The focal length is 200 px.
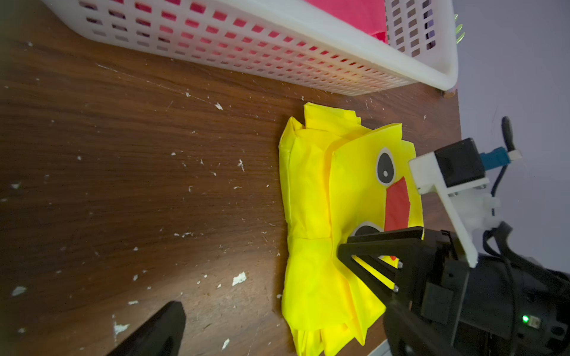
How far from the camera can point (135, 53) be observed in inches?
5.64

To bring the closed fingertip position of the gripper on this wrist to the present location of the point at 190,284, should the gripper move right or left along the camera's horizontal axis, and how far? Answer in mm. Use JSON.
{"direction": "left", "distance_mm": 74}

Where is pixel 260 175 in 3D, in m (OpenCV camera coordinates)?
(-0.024, -0.013, 0.195)

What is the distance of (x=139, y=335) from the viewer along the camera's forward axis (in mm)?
70

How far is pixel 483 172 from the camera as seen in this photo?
0.504 feet

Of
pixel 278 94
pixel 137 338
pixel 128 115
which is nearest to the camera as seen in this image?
pixel 137 338

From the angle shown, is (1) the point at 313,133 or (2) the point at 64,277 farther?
(1) the point at 313,133

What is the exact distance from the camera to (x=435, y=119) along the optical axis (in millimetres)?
452

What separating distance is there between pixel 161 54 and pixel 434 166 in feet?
0.75

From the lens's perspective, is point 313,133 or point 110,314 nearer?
point 110,314

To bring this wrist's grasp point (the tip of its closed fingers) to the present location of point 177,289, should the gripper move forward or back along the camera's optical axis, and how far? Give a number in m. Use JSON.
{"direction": "forward", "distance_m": 0.055}

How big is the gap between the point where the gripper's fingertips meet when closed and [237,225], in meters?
0.10

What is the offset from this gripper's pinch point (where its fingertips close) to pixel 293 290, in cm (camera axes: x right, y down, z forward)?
(0.8, 4.1, 10.0)

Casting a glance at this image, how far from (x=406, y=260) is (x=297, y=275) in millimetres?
98

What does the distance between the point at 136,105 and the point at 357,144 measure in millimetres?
214

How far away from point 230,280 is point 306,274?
0.07 m

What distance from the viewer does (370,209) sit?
0.25 m

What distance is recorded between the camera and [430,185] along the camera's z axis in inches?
6.66

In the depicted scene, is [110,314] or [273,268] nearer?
[110,314]

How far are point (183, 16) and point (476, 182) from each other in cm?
22.3

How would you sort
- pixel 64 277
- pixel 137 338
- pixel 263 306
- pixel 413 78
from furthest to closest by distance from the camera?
pixel 263 306, pixel 413 78, pixel 64 277, pixel 137 338

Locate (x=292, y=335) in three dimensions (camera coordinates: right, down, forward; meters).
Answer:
(0.008, 0.136, 0.200)

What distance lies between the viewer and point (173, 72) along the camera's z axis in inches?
6.16

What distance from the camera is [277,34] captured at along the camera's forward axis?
115mm

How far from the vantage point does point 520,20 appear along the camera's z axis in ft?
1.59

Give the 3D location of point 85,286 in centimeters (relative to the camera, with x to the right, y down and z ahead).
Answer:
(-12.4, 5.5, 12.3)

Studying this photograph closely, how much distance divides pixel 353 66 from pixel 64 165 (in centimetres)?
21.1
